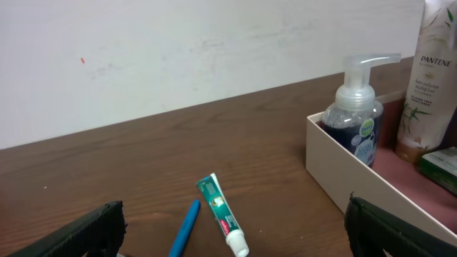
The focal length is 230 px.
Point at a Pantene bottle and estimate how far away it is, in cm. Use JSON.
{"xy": [430, 103], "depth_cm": 27.8}
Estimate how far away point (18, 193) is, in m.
0.413
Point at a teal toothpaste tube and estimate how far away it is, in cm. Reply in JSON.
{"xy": [208, 185], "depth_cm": 33.8}
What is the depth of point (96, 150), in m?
0.502
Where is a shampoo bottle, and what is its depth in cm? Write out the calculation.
Pixel: (353, 115)
Edge pixels: (335, 97), (382, 109)
Size in pixels = √((382 - 335)² + (109 - 97)²) = 49 px
Physical size ≈ 5.9 cm
Depth = focal length · physical size / size in pixels = 230 · 5.9 / 49 = 27.7 cm
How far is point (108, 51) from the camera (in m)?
0.520
